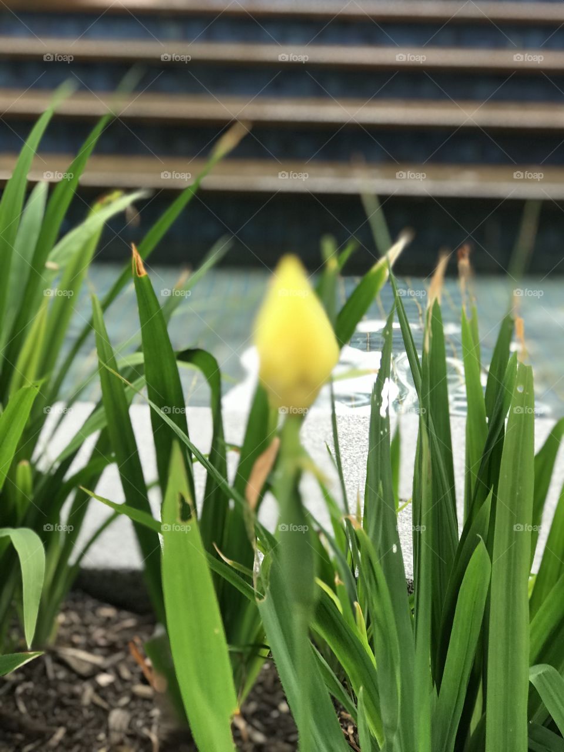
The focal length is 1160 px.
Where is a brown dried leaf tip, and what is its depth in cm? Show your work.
Position in the image: (261, 472)
Endpoints: (248, 504), (276, 436)
Size in pixels = √((276 − 248)² + (504 − 436)²) = 74 px
Physical size ≈ 2.8 cm
Depth = focal length × physical size / size in pixels = 1160 × 2.8 / 74 = 43.9 cm
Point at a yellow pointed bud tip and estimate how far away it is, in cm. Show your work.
Position in the image: (294, 338)
Endpoints: (289, 255), (297, 408)
Size in pixels = √((297 − 289)² + (408 − 255)²) = 153 px
Physical size ≈ 5.2 cm
Depth = focal length × physical size / size in pixels = 1160 × 5.2 / 153 = 39.4 cm
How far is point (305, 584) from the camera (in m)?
0.448
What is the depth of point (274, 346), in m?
0.394
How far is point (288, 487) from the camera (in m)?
0.416
